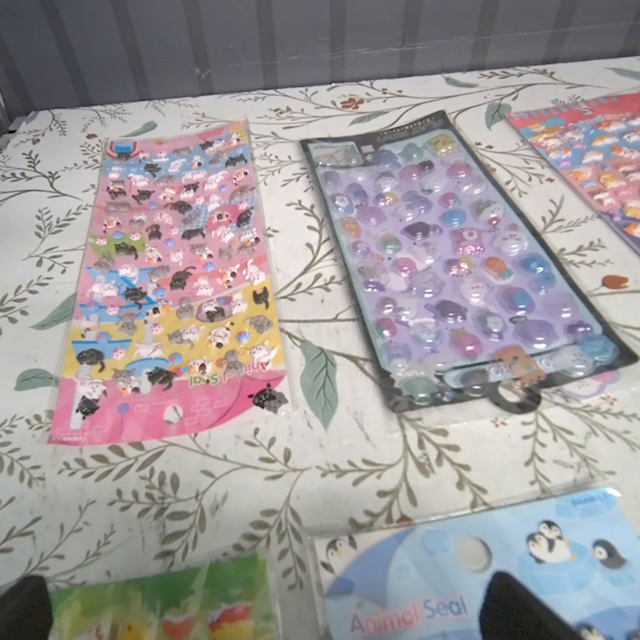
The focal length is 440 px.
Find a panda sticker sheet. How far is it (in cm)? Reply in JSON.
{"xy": [174, 361], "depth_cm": 19.1}
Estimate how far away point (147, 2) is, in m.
0.34
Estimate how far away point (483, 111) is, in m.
0.28
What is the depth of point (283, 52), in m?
0.36
